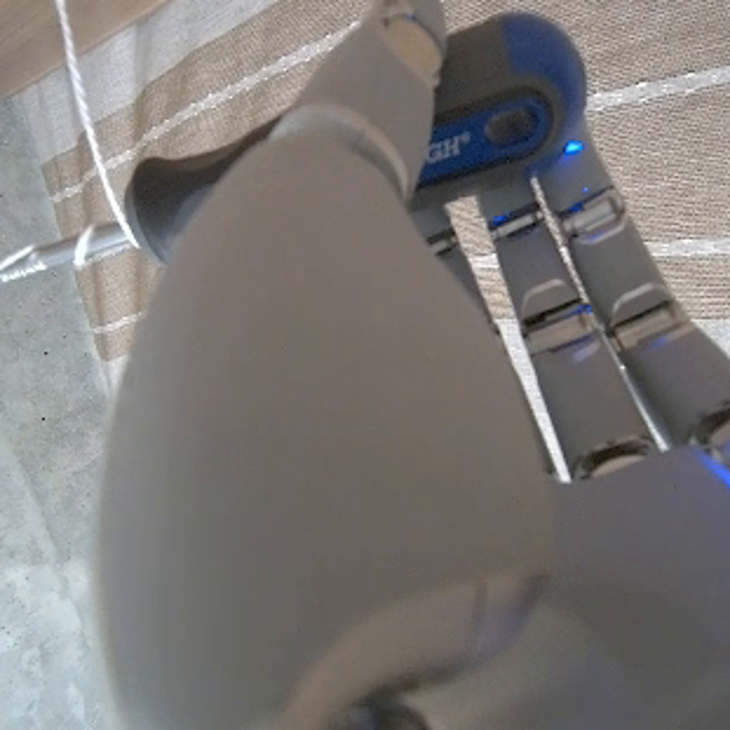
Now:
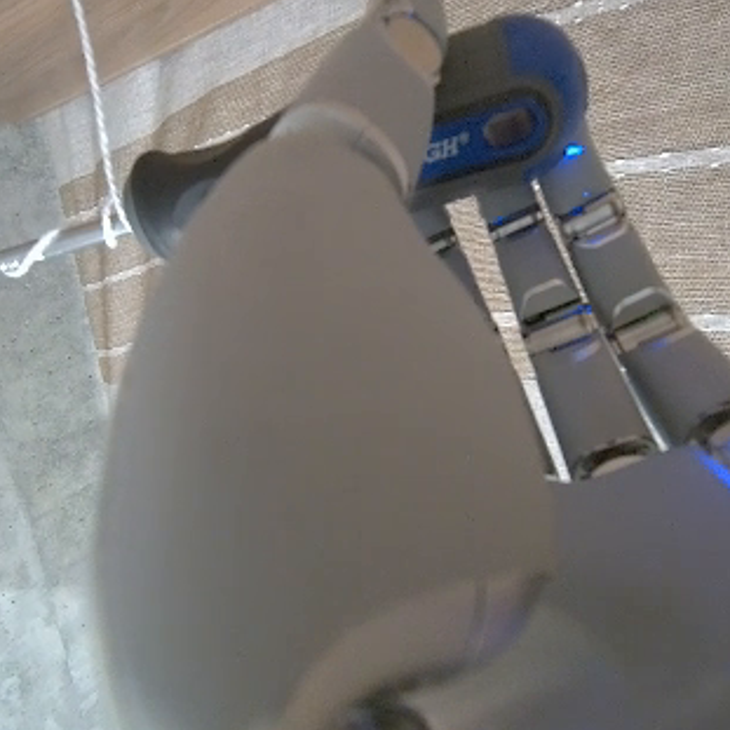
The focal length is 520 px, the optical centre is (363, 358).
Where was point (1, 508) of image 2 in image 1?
[8, 487]
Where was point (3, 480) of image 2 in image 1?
[8, 460]
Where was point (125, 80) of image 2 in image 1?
[102, 49]
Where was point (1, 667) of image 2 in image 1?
[20, 640]
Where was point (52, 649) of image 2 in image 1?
[69, 620]
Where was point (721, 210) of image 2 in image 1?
[697, 135]
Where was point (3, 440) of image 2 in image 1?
[5, 421]
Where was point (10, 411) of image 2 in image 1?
[10, 393]
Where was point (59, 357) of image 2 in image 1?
[54, 337]
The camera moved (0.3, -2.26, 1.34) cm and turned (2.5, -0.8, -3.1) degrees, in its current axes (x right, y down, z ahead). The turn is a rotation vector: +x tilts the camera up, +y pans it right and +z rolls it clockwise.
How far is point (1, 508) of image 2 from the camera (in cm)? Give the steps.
In image 1: (8, 487)
Lens distortion: small, but non-square pixels can throw off triangulation
Depth ≈ 83.3 cm
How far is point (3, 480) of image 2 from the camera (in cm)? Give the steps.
In image 1: (8, 460)
Lens distortion: small, but non-square pixels can throw off triangulation
Depth ≈ 83.8 cm
